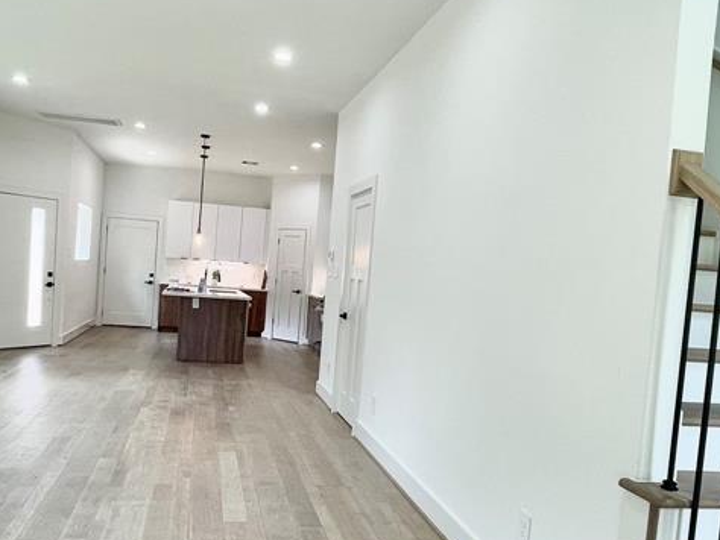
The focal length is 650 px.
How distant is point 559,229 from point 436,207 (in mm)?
1273

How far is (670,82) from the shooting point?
1928 millimetres

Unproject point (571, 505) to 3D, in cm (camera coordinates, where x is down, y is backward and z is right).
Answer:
(80, -218, 70)

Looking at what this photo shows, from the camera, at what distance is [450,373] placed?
10.7ft

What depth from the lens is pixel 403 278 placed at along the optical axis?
13.5 ft

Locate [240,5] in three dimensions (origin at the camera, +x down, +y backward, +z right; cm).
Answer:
(-159, -392, -74)

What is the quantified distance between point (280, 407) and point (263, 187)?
21.3 ft

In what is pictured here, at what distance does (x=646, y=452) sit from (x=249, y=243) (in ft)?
31.8

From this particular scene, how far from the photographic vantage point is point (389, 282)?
438 centimetres

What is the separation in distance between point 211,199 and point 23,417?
6937 millimetres

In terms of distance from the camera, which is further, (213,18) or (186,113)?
(186,113)

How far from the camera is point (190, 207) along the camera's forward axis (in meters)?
10.8

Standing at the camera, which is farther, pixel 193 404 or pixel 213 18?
pixel 193 404

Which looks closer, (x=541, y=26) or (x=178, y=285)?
(x=541, y=26)

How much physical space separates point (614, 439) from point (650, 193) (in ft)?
2.45

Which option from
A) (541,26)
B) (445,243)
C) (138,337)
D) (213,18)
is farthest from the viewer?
(138,337)

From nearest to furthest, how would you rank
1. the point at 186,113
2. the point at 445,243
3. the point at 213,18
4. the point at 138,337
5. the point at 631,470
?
the point at 631,470 → the point at 445,243 → the point at 213,18 → the point at 186,113 → the point at 138,337

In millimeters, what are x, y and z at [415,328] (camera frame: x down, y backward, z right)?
(355, -3820, 309)

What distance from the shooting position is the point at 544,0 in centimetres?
269

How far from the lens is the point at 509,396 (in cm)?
264

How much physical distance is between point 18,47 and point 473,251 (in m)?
4.08

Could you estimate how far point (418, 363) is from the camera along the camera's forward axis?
3.72 metres

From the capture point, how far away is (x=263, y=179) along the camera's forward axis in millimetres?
11613
